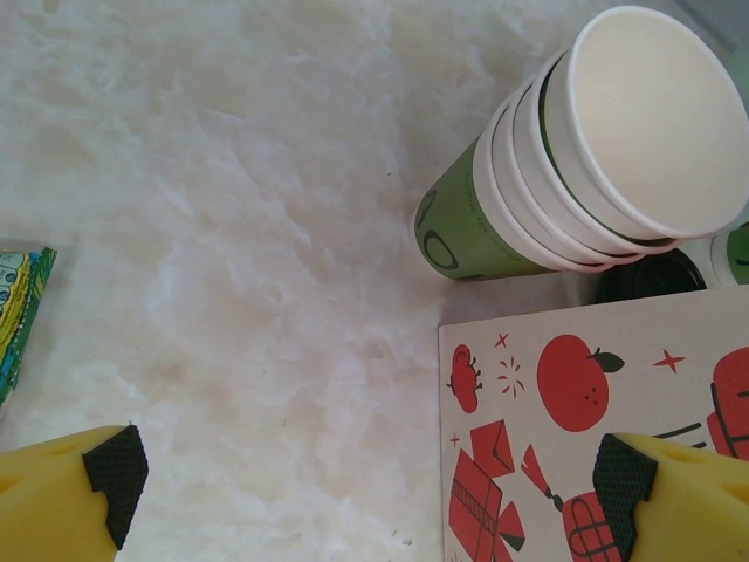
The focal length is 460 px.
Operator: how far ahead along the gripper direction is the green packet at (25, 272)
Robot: 11.6 centimeters
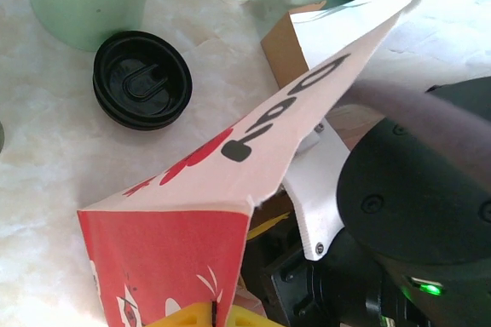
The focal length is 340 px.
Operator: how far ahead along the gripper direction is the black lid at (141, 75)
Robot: 27.0 centimeters
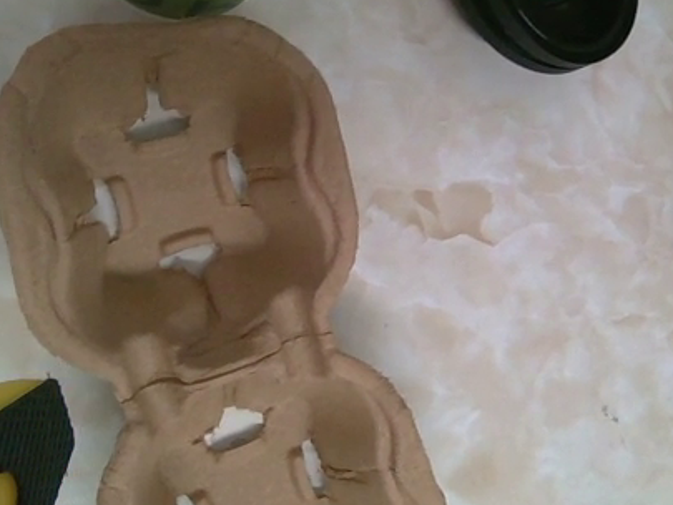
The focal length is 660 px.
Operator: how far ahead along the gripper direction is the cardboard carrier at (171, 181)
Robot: 14.1 centimeters
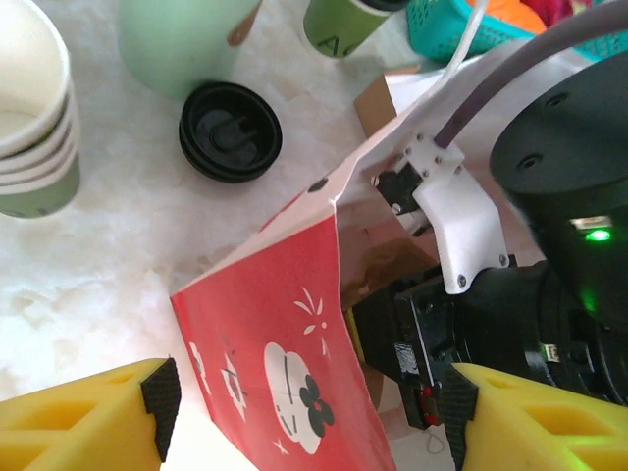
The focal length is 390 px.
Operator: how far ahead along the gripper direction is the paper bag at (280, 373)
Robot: 4.2 centimeters
